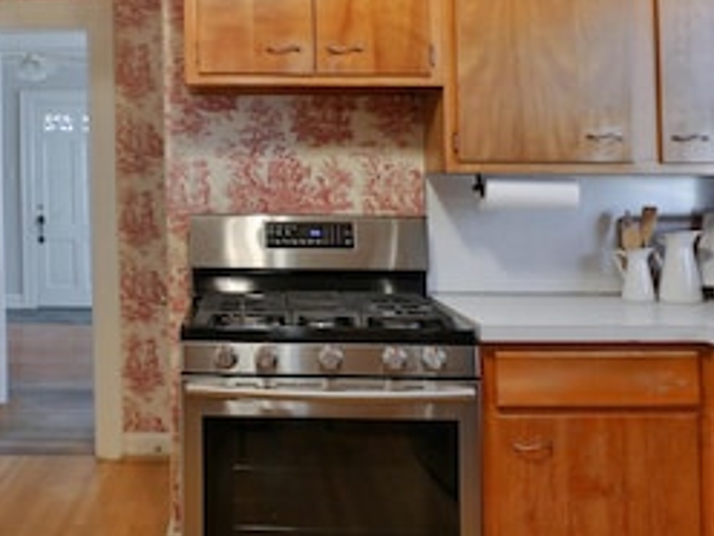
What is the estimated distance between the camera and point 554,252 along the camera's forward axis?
2865 millimetres

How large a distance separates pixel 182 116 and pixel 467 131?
0.89m

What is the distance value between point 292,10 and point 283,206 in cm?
64

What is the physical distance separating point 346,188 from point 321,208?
0.11 meters

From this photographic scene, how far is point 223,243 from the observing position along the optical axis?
8.68 feet

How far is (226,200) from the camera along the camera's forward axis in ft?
8.78

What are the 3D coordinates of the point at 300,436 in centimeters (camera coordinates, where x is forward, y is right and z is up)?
(215, -15, -42)

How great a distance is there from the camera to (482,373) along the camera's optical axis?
225 cm

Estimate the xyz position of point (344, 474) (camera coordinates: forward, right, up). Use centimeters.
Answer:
(217, -5, -51)

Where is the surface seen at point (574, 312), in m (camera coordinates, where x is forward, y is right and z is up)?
(2.46, 0.57, -0.11)

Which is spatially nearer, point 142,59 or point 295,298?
point 295,298

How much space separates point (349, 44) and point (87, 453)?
2465 millimetres

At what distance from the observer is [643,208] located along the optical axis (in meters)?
2.84

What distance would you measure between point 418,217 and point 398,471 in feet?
2.89

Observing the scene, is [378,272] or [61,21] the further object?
[61,21]

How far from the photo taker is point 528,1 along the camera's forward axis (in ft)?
8.25

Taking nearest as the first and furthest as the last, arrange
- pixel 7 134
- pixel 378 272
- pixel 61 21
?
1. pixel 378 272
2. pixel 61 21
3. pixel 7 134

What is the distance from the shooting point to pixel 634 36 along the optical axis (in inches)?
101

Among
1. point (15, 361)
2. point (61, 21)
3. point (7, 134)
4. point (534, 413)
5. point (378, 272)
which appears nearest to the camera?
point (534, 413)

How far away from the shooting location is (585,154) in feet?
8.48

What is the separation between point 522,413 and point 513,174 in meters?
0.76

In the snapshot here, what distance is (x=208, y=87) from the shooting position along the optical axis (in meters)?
2.43

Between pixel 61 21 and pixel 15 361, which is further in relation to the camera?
pixel 15 361
